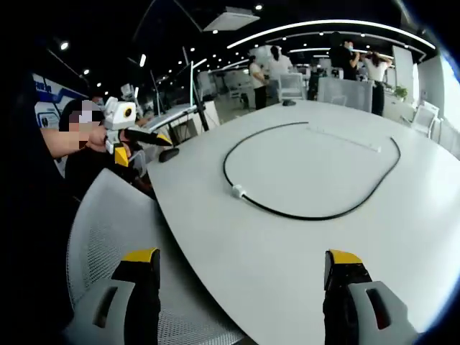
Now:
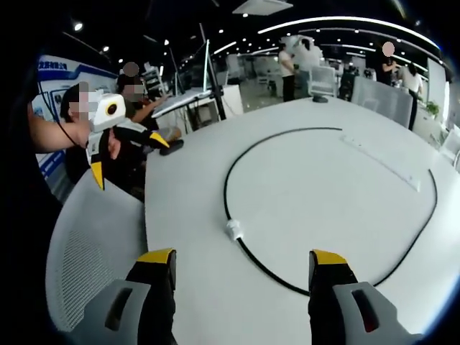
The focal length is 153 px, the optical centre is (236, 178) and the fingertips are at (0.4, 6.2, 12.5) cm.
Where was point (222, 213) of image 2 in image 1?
[225, 185]
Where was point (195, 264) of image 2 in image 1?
[213, 219]
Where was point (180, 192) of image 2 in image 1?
[186, 181]
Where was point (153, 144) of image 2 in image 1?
[160, 142]
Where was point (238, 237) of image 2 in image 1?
[242, 194]
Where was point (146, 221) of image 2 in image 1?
[160, 207]
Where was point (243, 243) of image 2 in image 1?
[247, 197]
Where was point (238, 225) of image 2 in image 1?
[240, 186]
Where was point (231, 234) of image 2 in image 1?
[237, 195]
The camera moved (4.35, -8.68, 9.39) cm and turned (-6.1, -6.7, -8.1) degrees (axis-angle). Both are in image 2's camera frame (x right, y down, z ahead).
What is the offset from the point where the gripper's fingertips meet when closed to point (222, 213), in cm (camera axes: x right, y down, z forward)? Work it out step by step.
Match in image 1: (225, 185)
Lens distortion: small
Without the rotation = (225, 185) rotated by (6.1, 6.7, 8.1) degrees = (243, 168)
Disparity in y = 168 - 213 = -45 px
Pixels from centre = 168 - 178 = -10 px
Depth = (focal length * move down - pixels from centre * move ahead) / disparity = (153 * (-8.68) - (-10) * 9.39) / (-45) = (-1328.04 - (-93.9)) / (-45) = -1234.14 / (-45) = 27.4 cm
Right of the camera ~ -2.7 cm
Down from the camera ~ 6.5 cm
Offset = (right, down, depth) - fingertips = (-2.7, 6.5, 27.4) - (0.4, 6.2, 12.5) = (-3.1, 0.3, 14.9) cm
Would the fingertips close on that exact spot? no
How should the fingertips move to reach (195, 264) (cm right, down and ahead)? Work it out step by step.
Match in image 1: (213, 219)
Lens distortion: too large to triangulate
Depth ~ 20.3 cm
Right of the camera ~ -6.5 cm
Down from the camera ~ 13.2 cm
Offset = (right, down, depth) - fingertips = (-6.5, 13.2, 20.3) - (0.4, 6.2, 12.5) = (-6.9, 7.0, 7.8) cm
Would the fingertips close on that exact spot? no
